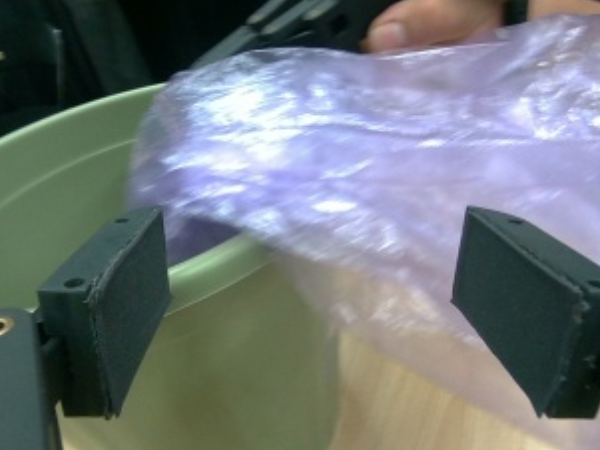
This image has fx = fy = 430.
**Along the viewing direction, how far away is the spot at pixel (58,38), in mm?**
1688

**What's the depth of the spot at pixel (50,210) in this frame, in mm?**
272

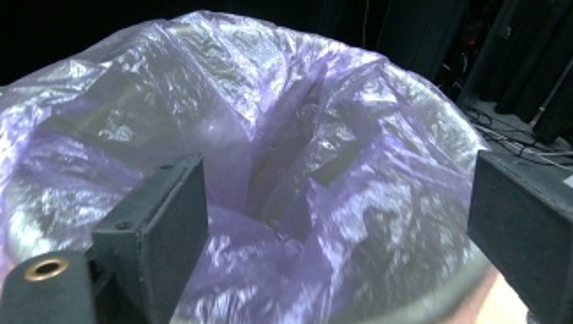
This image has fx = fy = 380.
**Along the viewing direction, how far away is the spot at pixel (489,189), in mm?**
89

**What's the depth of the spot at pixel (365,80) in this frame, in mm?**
227

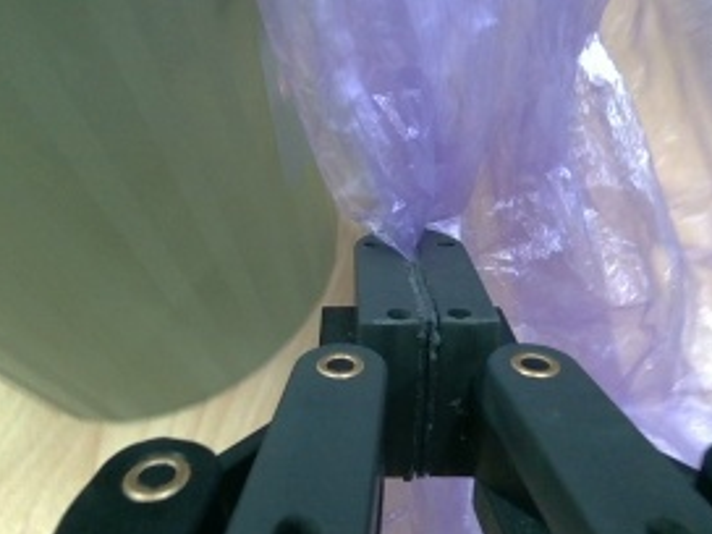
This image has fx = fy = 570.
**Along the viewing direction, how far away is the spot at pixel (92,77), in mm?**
120

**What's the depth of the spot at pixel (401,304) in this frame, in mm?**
87

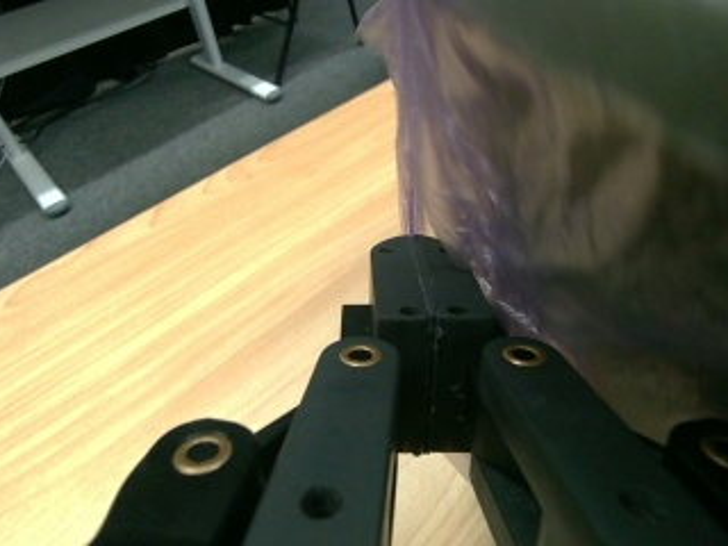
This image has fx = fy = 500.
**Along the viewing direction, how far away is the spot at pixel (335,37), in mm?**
2036

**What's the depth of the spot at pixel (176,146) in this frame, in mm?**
1575

